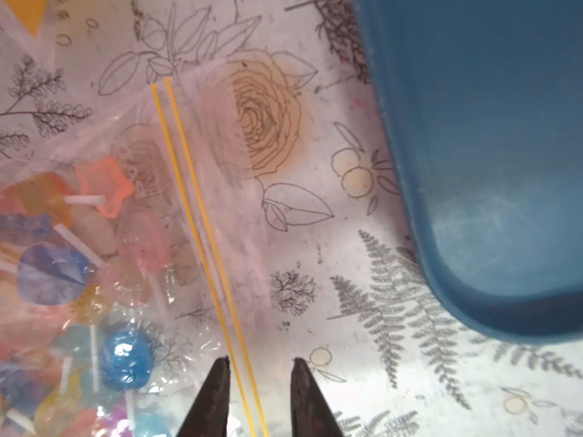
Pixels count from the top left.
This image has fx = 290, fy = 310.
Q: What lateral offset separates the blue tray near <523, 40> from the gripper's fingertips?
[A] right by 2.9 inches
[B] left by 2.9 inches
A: A
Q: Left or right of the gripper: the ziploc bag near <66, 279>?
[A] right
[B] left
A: B
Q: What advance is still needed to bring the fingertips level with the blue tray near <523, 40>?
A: 1.2 inches
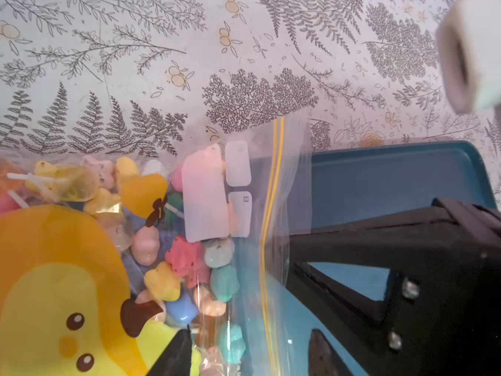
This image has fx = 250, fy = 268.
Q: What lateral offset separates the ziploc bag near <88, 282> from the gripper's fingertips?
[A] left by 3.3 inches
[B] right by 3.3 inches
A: A
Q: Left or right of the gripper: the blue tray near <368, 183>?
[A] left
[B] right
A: B
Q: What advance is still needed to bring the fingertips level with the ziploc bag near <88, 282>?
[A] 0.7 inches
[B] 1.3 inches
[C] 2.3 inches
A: B
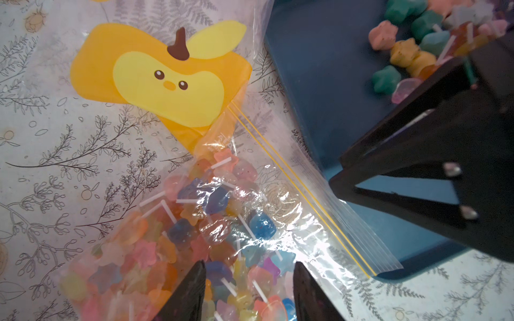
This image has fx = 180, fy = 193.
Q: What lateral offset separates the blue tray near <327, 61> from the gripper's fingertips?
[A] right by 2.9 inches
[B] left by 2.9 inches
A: A
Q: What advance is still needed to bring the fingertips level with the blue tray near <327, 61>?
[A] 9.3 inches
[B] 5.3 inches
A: B
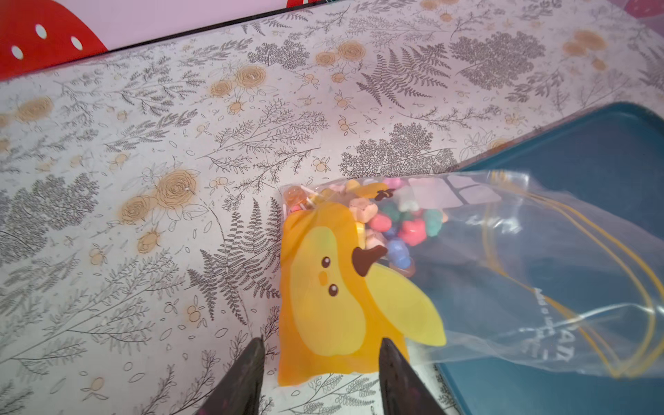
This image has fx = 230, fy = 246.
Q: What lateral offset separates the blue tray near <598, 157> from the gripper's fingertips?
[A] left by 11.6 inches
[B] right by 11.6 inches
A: B
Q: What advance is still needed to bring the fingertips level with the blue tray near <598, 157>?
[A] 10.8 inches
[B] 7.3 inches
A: B
